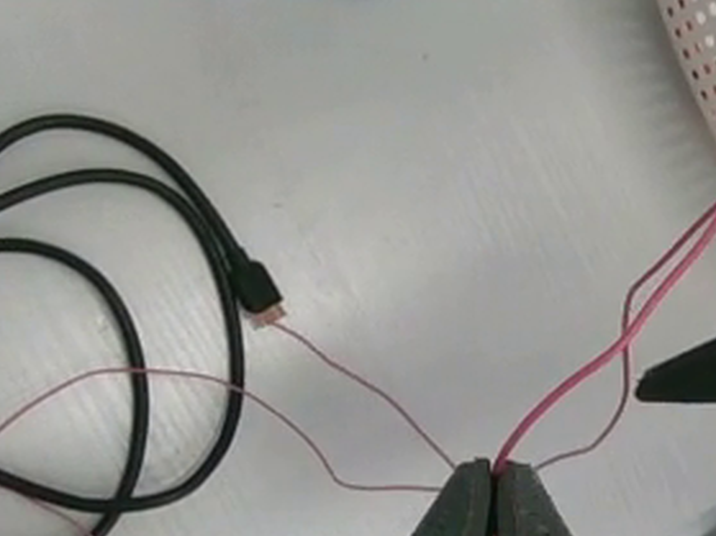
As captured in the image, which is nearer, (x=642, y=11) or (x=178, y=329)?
(x=178, y=329)

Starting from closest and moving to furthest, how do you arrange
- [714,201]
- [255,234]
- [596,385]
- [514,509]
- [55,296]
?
[514,509], [55,296], [255,234], [596,385], [714,201]

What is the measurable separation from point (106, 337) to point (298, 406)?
0.266ft

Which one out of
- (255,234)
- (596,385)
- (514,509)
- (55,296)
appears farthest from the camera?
(596,385)

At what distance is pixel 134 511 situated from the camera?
39.9 cm

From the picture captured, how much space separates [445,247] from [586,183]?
0.084m

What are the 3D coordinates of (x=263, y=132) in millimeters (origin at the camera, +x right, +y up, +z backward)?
(-38, 56, -440)

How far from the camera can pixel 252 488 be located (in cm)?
41.6

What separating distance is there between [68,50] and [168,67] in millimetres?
38

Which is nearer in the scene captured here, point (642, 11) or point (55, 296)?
point (55, 296)

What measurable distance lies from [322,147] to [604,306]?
0.156 m

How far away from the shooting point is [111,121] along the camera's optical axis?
16.55 inches

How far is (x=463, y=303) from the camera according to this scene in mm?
459

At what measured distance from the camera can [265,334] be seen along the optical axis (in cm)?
42.7

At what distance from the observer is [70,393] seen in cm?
39.9

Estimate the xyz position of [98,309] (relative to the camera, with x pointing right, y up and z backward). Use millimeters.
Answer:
(-99, -17, -407)

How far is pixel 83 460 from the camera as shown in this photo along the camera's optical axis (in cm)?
39.7

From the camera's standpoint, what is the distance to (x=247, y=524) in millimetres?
413

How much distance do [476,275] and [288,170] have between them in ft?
0.316

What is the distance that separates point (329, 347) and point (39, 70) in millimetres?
155

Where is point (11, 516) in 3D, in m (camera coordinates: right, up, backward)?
(-0.127, -0.093, -0.386)

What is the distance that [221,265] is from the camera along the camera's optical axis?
42.2 centimetres
